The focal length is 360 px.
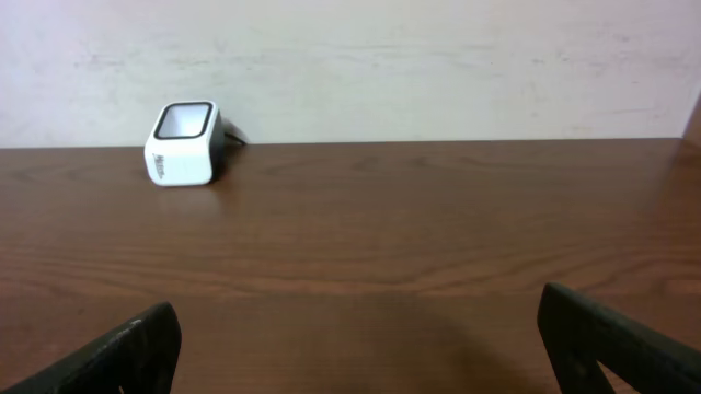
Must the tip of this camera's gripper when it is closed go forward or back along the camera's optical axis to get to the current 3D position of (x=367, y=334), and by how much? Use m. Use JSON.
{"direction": "forward", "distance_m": 0.188}

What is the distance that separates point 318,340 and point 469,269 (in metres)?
0.159

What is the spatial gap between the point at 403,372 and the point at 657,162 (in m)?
0.535

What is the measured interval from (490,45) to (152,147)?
499 mm

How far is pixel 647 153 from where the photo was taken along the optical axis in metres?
0.554

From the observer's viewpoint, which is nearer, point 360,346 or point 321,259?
point 360,346

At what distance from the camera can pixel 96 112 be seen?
1.932 ft

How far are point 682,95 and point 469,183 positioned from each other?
1.312 feet

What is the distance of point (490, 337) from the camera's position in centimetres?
27.6

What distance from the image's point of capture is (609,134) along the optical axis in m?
0.593

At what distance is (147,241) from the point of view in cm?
38.8

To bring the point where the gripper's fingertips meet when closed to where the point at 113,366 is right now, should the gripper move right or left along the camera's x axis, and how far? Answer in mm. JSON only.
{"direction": "left", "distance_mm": 46}

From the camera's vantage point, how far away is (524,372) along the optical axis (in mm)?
251

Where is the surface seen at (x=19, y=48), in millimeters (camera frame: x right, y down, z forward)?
(-503, -226, 541)

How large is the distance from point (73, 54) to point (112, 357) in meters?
0.653

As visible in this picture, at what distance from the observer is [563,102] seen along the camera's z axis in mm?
568

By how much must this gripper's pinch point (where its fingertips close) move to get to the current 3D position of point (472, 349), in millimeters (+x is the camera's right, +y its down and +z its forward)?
(95, 82, 173)

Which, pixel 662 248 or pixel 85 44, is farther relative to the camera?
pixel 85 44

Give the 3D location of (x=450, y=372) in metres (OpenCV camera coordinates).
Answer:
(0.074, 0.127, 0.253)

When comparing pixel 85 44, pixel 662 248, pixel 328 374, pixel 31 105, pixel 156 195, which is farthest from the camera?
pixel 31 105

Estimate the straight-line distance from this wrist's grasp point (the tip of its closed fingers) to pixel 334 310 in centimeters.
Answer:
21.8

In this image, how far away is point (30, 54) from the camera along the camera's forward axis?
54.5 centimetres

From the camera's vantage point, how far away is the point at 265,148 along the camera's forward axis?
0.595m

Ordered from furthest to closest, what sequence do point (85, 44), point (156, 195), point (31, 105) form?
1. point (31, 105)
2. point (85, 44)
3. point (156, 195)

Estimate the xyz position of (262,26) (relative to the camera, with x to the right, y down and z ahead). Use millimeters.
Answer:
(-124, -246, 515)

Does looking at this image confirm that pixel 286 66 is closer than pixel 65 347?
No

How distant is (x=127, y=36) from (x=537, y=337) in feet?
2.106
